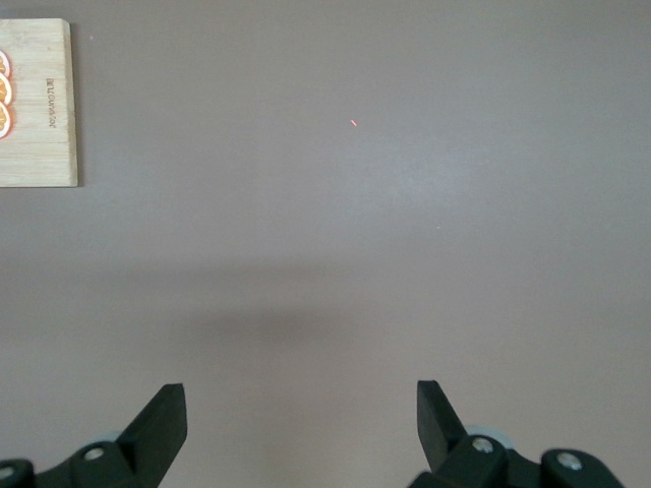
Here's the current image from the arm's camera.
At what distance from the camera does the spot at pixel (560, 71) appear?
The depth is 53.9 centimetres.
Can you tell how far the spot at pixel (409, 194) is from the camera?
I'd say 56.5 centimetres.
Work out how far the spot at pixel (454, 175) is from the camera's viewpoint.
The depth is 55.9 centimetres.
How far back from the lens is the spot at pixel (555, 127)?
That's 54.6 centimetres.
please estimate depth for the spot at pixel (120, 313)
Depth: 60.5 centimetres.
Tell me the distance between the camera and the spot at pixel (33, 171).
Somewhere near 57.7 centimetres.
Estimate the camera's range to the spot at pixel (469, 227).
Its depth is about 56.5 centimetres.
